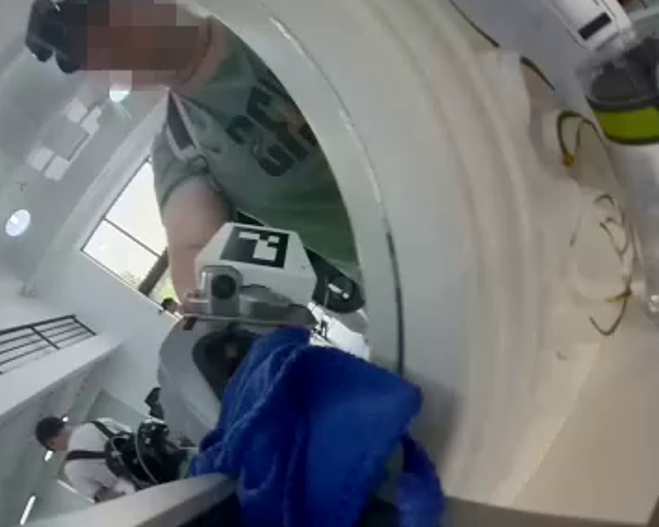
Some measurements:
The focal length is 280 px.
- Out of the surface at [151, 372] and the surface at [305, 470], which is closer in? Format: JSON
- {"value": "surface at [305, 470]"}
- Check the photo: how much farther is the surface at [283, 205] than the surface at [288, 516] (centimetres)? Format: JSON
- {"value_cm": 47.7}
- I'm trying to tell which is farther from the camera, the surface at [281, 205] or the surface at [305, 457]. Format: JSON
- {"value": "surface at [281, 205]"}
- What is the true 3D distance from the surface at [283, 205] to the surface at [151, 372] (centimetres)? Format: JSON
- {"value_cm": 433.0}
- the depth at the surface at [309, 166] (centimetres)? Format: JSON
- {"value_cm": 48.5}
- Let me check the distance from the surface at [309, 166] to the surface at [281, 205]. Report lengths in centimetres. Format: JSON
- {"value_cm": 9.6}
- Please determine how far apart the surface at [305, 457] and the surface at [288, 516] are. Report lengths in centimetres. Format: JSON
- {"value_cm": 1.9}
